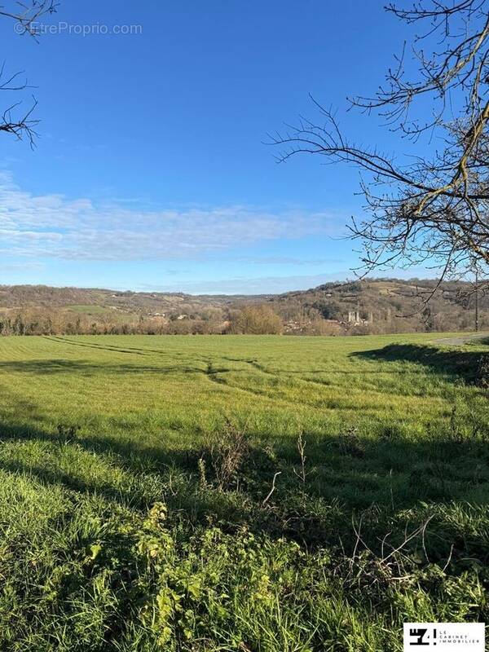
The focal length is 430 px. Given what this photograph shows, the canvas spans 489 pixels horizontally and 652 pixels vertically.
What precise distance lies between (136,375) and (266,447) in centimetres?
1985

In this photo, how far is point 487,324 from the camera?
9.70m

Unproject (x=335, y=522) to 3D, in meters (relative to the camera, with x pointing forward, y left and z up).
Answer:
(3.92, -0.83, -1.79)

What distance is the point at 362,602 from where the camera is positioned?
2.70m

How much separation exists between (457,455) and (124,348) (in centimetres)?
5430

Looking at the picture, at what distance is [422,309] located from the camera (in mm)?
4395

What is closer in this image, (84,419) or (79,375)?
(84,419)

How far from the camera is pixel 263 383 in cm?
1919

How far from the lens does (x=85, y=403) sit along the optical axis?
45.6ft

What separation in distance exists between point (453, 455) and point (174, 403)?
8312 millimetres

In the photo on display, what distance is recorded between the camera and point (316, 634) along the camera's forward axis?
2.51 metres

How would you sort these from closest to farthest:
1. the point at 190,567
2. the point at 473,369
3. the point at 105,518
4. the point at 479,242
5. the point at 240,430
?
the point at 190,567 → the point at 105,518 → the point at 479,242 → the point at 240,430 → the point at 473,369

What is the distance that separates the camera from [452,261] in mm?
4578

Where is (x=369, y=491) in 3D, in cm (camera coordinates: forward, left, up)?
(498, -145, -191)

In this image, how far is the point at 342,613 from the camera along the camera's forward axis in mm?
2559

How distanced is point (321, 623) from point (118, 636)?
3.85 feet

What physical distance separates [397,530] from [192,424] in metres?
6.03

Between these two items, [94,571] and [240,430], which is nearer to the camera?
[94,571]

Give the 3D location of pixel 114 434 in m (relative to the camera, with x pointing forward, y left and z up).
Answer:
(8.12, 2.45, -2.05)

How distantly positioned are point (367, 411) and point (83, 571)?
8954 mm

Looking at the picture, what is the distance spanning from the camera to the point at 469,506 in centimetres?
367

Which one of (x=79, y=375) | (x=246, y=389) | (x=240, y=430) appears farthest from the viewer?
(x=79, y=375)
